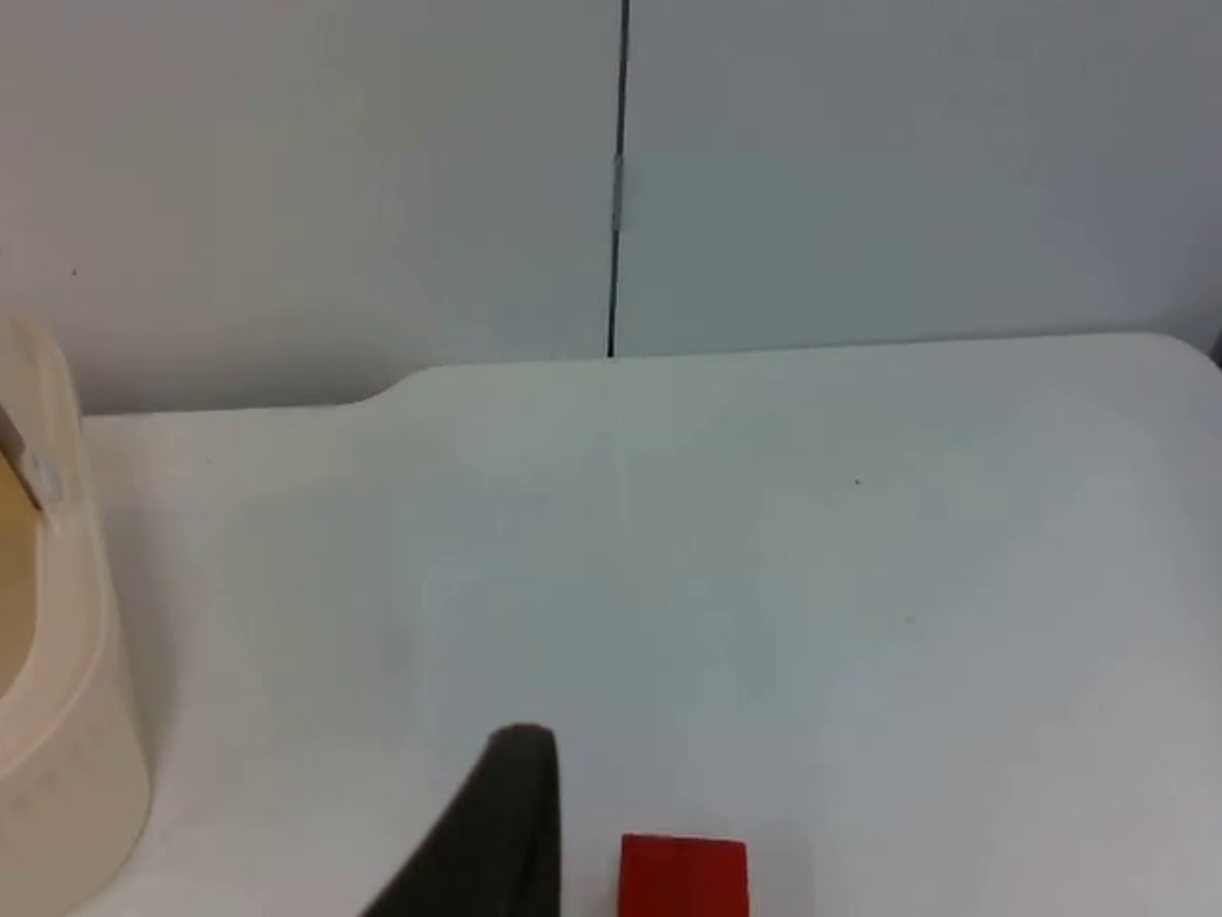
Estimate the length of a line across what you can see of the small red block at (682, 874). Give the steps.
Real size ~ 4.9 cm
Edge pixels: (619, 874), (747, 874)
Apparent size = 747 - 619 = 128 px
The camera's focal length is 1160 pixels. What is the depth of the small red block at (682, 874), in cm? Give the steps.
Depth = focal length * real size / apparent size = 1160 * 4.9 / 128 = 44.4 cm
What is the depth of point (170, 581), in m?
0.578
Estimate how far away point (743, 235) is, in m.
0.631
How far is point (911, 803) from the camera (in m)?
0.515
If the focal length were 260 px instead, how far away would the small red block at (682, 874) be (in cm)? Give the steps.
Depth = focal length * real size / apparent size = 260 * 4.9 / 128 = 10.0 cm
